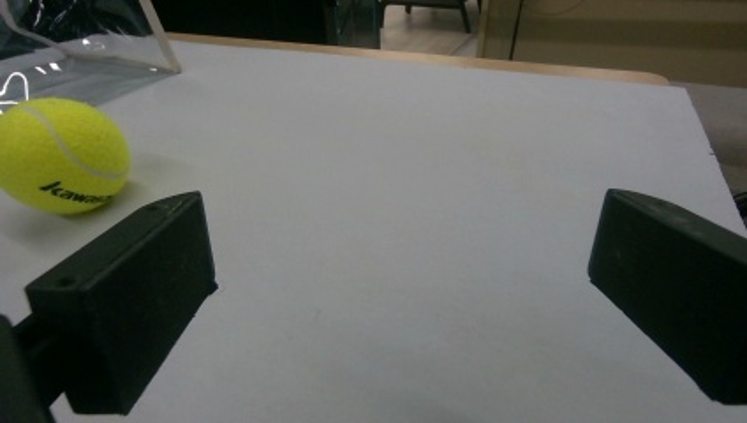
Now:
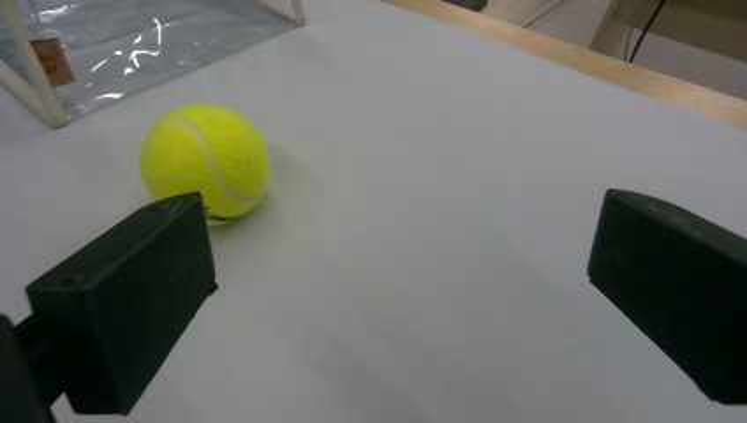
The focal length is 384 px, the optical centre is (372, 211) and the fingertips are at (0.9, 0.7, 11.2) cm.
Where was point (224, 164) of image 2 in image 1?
[69, 137]
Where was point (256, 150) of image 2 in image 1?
[107, 129]
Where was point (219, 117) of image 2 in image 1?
[63, 103]
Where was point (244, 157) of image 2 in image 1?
[91, 133]
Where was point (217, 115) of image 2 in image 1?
[61, 101]
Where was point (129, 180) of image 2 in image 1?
out of view
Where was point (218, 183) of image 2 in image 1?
[66, 155]
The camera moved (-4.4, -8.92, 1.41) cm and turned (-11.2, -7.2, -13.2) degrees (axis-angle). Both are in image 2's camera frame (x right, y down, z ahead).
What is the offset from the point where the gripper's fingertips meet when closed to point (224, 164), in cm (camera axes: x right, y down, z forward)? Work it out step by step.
Same point in image 1: (69, 137)
Lens distortion: small
Corrected for the turn = (69, 137) rotated by (11.2, 7.2, 13.2) degrees = (154, 3)
Disparity in y = 3 − 164 = -161 px
Pixels from centre = 3 − 211 = -208 px
Depth = (focal length × move down − pixels from centre × move ahead) ÷ disparity = (384 × (-8.92) − (-208) × 1.41) ÷ (-161) = (-3425.28 − (-293.28)) ÷ (-161) = -3132 ÷ (-161) = 19.5 cm
Right of the camera = (x − centre x) × depth ÷ focal length = (224 − 372) × 19.5 ÷ 384 = -7.5 cm
Down from the camera = (y − centre y) × depth ÷ focal length = (164 − 211) × 19.5 ÷ 384 = -2.4 cm
From the fingertips = (right, down, depth) − fingertips = (-7.5, -2.4, 19.5) − (0.9, 0.7, 11.2) = (-8.4, -3.1, 8.3) cm
Between the fingers? no
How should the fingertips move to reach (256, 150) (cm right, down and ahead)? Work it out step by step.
Same point in image 1: (107, 129)
Lens distortion: small
Corrected for the turn = (107, 129) rotated by (11.2, 7.2, 13.2) degrees = (189, 1)
Disparity in y = 1 − 150 = -149 px
Pixels from centre = 1 − 211 = -210 px
Depth = (focal length × move down − pixels from centre × move ahead) ÷ disparity = (384 × (-8.92) − (-210) × 1.41) ÷ (-149) = (-3425.28 − (-296.1)) ÷ (-149) = -3129.18 ÷ (-149) = 21.0 cm
Right of the camera = (x − centre x) × depth ÷ focal length = (256 − 372) × 21.0 ÷ 384 = -6.3 cm
Down from the camera = (y − centre y) × depth ÷ focal length = (150 − 211) × 21.0 ÷ 384 = -3.3 cm
From the fingertips = (right, down, depth) − fingertips = (-6.3, -3.3, 21.0) − (0.9, 0.7, 11.2) = (-7.2, -4.0, 9.8) cm
Between the fingers? no
